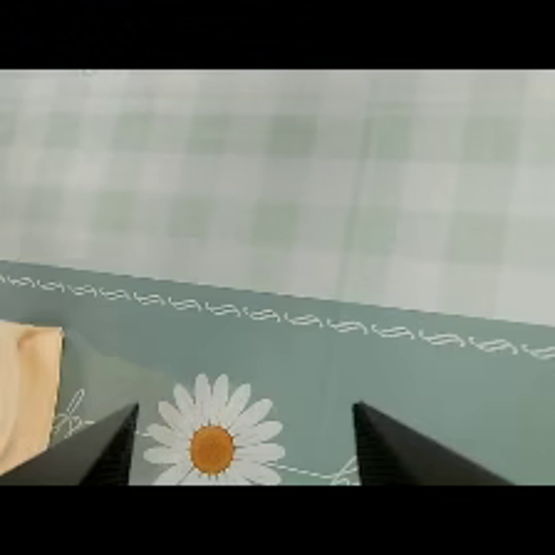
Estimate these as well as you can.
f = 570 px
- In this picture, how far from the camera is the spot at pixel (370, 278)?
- 45.1 cm
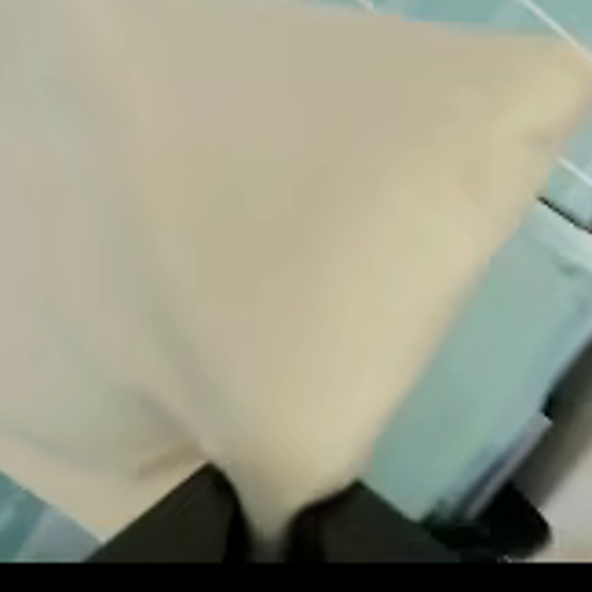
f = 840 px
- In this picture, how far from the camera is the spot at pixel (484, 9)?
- 48.6 cm
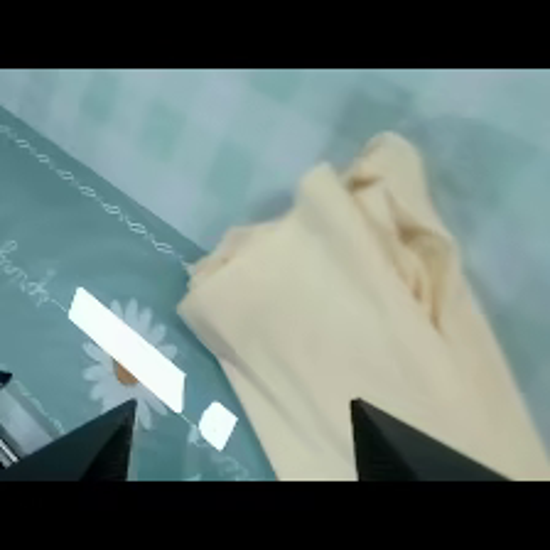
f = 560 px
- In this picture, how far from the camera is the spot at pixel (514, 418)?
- 32.3 cm
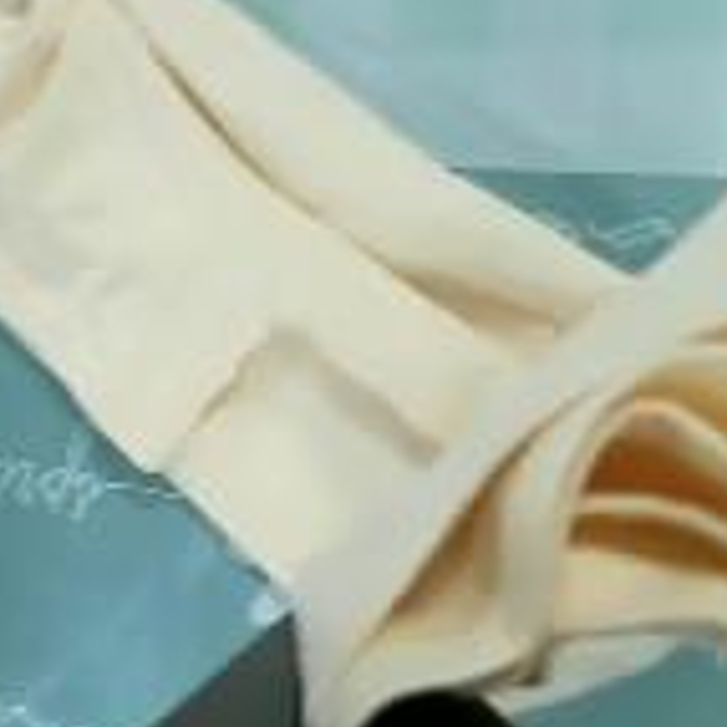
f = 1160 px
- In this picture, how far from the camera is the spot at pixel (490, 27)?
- 42.6 cm
